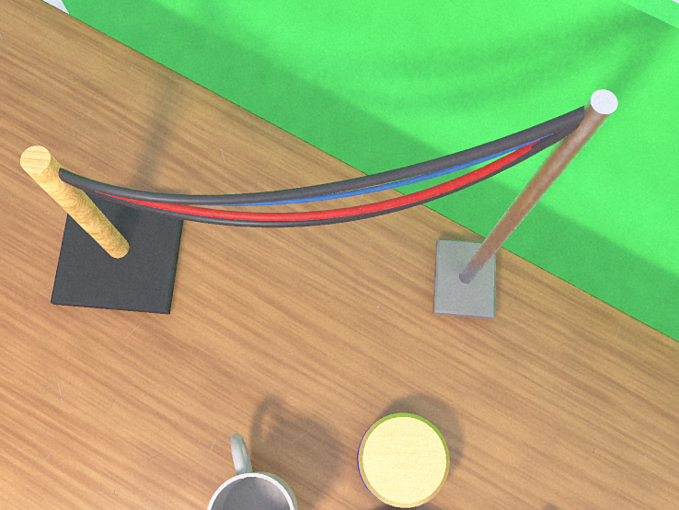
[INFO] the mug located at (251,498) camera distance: 0.690 m
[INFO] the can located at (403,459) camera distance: 0.674 m
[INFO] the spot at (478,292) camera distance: 0.740 m
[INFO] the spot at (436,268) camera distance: 0.747 m
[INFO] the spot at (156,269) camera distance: 0.738 m
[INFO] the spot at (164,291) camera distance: 0.732 m
